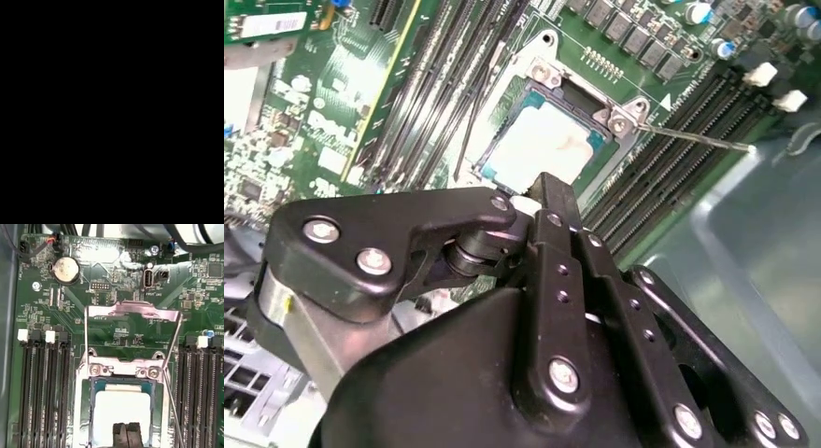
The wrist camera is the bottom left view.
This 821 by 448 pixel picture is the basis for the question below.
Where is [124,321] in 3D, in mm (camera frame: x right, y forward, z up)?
(11, 213, 12)

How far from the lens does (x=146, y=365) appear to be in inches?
8.32

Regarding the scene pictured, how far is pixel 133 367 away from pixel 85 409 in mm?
51

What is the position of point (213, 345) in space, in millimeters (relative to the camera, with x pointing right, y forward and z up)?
(77, 197, -7)

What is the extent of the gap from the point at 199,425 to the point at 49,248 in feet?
0.62

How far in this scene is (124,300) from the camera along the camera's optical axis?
0.692ft

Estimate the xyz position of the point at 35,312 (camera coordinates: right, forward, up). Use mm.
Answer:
(-63, 212, 19)

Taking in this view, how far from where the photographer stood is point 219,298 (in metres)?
0.22

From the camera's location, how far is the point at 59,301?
0.21m

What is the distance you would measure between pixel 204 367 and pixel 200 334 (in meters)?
0.03

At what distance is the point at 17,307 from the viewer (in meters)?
0.21

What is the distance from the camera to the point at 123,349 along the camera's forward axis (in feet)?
0.70

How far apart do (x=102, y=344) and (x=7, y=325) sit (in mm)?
77

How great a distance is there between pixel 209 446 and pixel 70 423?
11.4cm

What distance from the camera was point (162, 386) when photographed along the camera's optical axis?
0.21 m

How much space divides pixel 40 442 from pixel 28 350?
7.5cm

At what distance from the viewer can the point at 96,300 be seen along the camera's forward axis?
213mm

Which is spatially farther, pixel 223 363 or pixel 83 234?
pixel 83 234

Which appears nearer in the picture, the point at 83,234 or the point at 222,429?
the point at 222,429

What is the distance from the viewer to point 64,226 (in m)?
0.22
